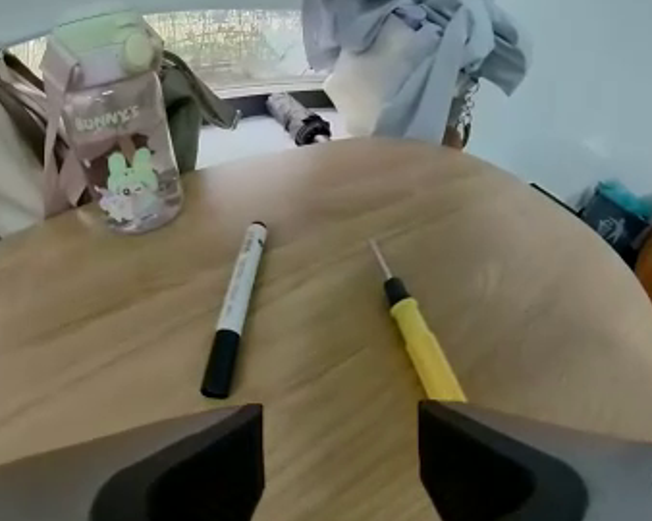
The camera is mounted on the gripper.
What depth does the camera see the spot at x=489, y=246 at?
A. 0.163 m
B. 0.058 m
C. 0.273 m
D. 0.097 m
C.

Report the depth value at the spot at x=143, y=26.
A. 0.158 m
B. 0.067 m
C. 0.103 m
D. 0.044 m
A.

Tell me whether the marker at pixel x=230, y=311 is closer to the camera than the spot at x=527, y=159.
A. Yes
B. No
A.

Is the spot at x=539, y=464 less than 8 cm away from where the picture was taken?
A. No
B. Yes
B.

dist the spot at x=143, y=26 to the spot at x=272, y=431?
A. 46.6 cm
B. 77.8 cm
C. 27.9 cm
C.

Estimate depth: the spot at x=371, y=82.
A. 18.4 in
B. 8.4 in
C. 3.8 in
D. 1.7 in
A.

